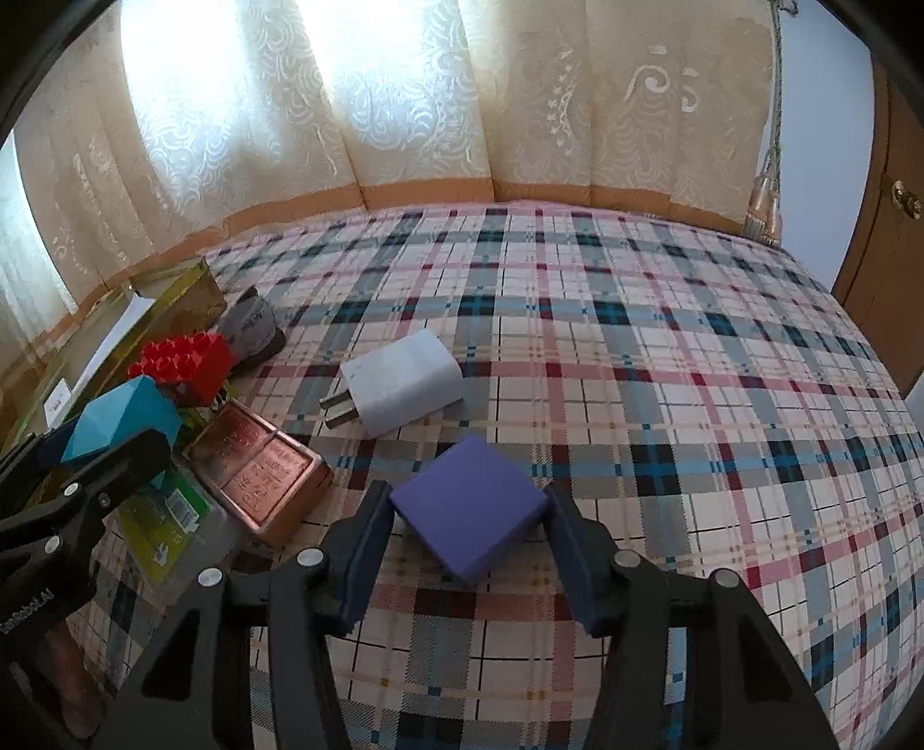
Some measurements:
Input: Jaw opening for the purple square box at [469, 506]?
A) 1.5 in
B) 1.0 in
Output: A)
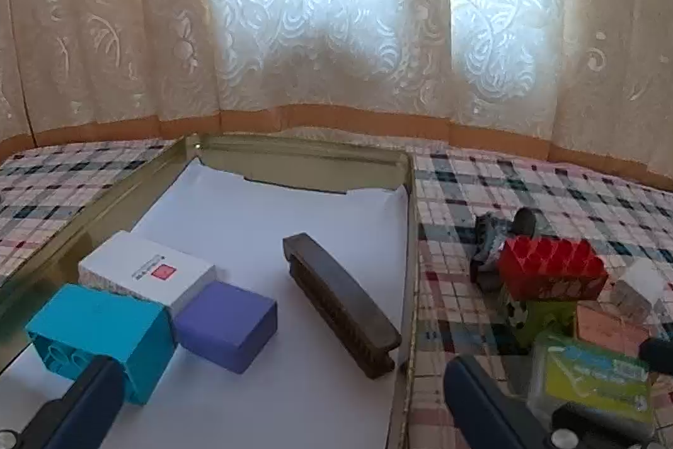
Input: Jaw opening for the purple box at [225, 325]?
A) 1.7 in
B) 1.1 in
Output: A)
